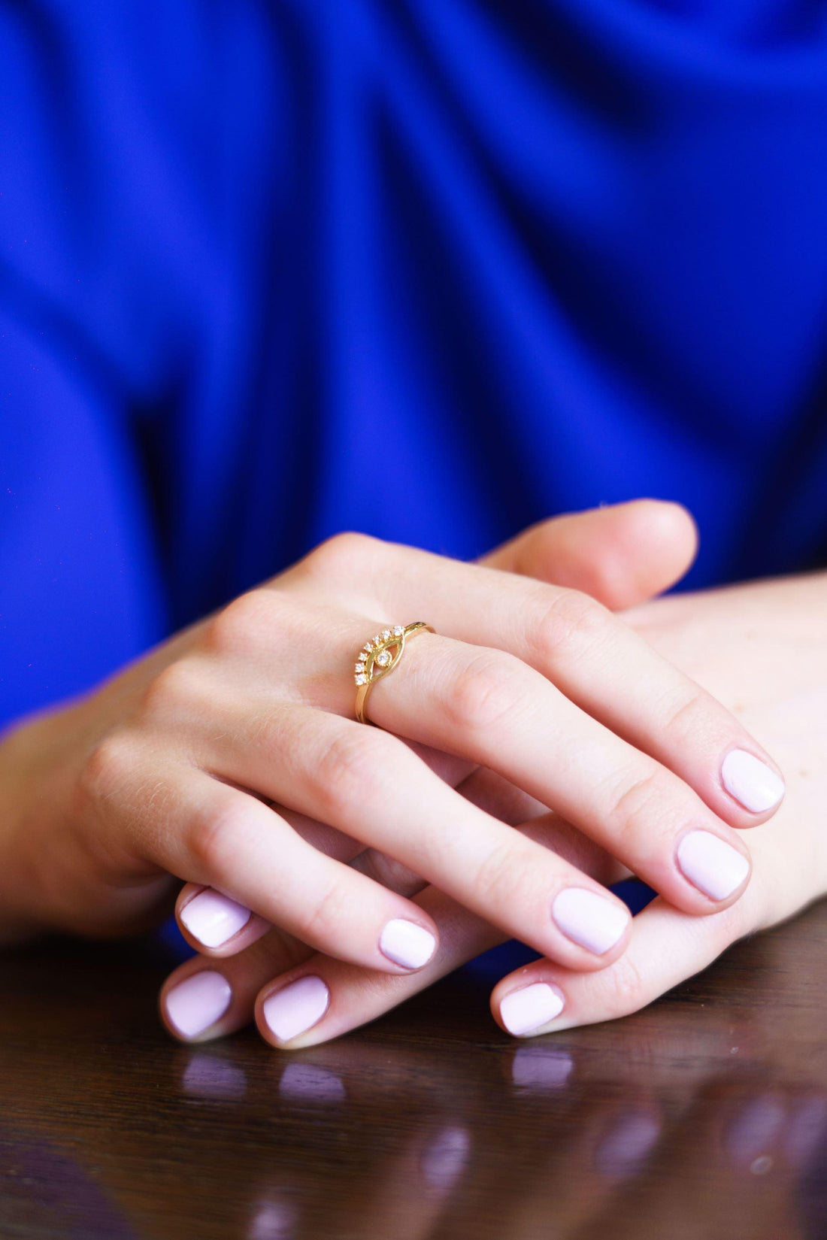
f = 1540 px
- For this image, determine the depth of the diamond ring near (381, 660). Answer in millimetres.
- 243 mm
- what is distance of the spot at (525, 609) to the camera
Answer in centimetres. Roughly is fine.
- 25 cm
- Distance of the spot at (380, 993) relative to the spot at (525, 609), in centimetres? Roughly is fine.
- 7 cm
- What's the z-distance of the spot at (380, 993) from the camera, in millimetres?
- 223 mm
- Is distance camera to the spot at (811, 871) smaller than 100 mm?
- no
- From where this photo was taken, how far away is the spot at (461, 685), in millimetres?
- 233 mm
